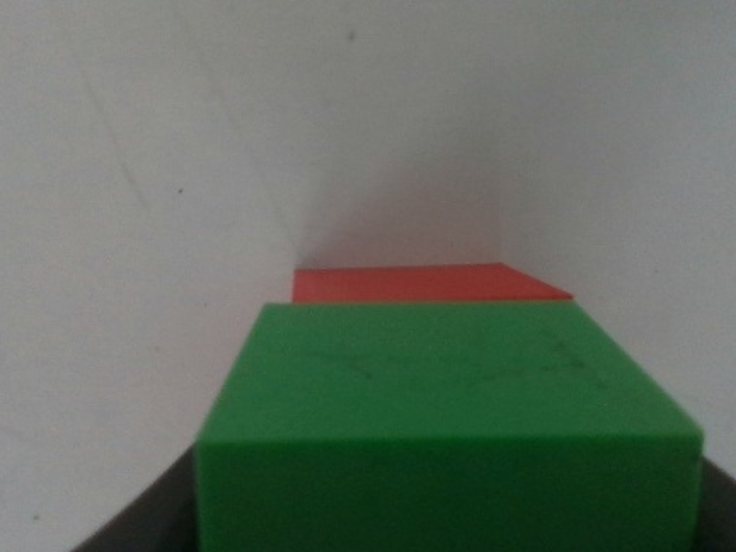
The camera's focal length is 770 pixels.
### Which is closest to the camera between the green cube near column 450, row 440 and the red cube near column 428, row 283?
the green cube

### Report the depth value at point column 251, row 104.
17.2 cm

### which is nearer, point column 680, row 264 or point column 568, row 440
point column 568, row 440

### Guess how far point column 592, row 229 is from the lens.
17.9 cm

### Report the depth value at point column 130, row 457.
18.1 cm

### i need the depth for point column 643, row 256
18.0 cm

### Distance of point column 205, row 273 from the lens?
17.6 cm

### how far is point column 643, row 256 from the green cube near column 450, row 440 in real life
11.5 cm

